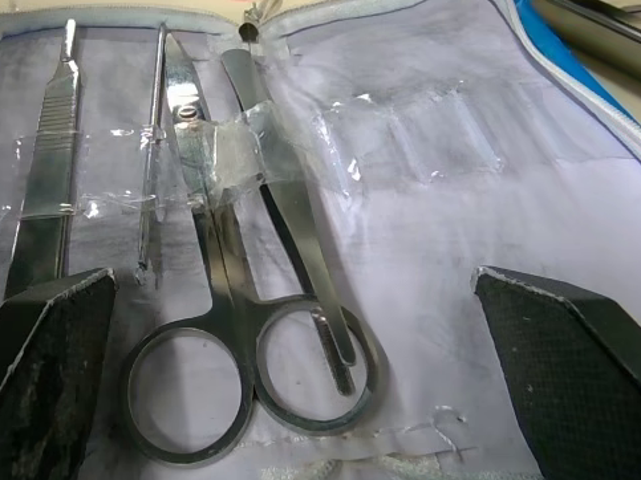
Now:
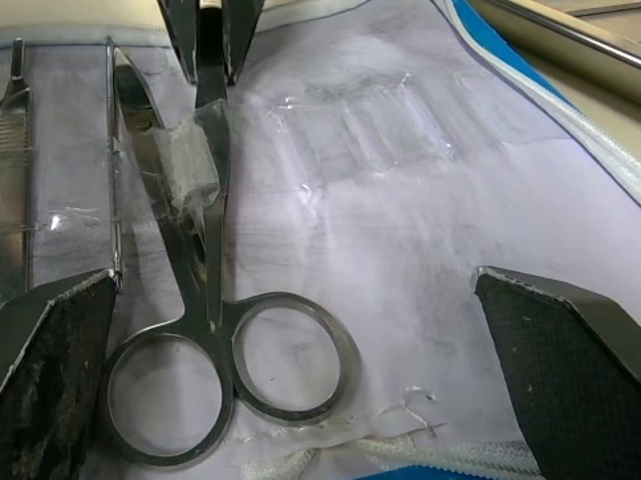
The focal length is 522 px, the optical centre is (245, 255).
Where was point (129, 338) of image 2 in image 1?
[154, 330]
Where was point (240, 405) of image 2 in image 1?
[260, 408]
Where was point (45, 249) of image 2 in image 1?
[82, 235]
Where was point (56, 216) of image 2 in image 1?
[94, 202]
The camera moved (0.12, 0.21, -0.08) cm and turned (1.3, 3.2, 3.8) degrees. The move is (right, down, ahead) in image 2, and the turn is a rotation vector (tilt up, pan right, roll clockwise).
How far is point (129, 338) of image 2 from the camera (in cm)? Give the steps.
Same point in image 1: (154, 330)
Lens distortion: small
Without the rotation = (154, 330) rotated by (-1.3, -3.2, -3.8) degrees = (129, 350)
Parallax in y = 350 − 338 = 12 px
Pixels from centre = 350 − 255 = 95 px
Depth = (focal length × move down − pixels from centre × move ahead) ÷ parallax = (522 × 0.21 − 95 × (-0.08)) ÷ 12 = (109.62 − (-7.6)) ÷ 12 = 117.22 ÷ 12 = 9.8 cm
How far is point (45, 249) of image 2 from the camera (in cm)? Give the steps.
Same point in image 1: (82, 235)
Lens distortion: small
Without the rotation = (82, 235) rotated by (-1.3, -3.2, -3.8) degrees = (49, 259)
Parallax in y = 259 − 249 = 10 px
Pixels from centre = 259 − 255 = 4 px
Depth = (focal length × move down − pixels from centre × move ahead) ÷ parallax = (522 × 0.21 − 4 × (-0.08)) ÷ 10 = (109.62 − (-0.32)) ÷ 10 = 109.94 ÷ 10 = 11.0 cm
